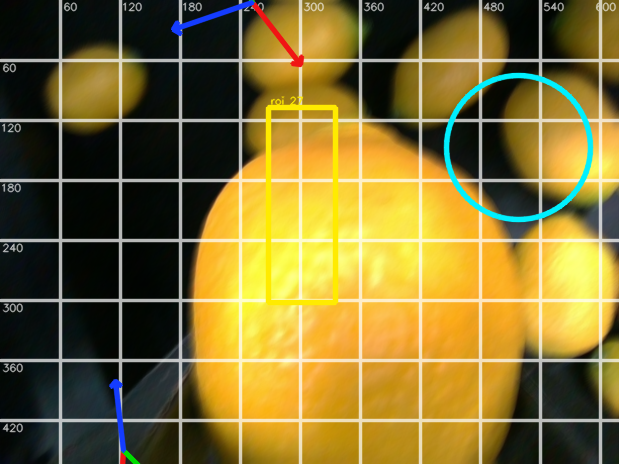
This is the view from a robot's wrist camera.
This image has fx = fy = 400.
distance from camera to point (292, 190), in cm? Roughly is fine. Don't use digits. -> seven centimetres
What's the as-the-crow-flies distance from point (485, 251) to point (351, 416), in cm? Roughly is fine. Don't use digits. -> three centimetres
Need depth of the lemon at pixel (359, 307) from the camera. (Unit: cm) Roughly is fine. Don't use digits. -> six centimetres
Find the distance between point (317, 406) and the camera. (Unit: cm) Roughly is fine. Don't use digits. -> six centimetres
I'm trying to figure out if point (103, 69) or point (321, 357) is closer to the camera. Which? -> point (321, 357)
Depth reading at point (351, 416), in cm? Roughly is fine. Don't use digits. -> six centimetres
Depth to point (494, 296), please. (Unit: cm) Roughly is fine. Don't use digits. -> seven centimetres
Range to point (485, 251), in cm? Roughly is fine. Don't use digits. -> seven centimetres
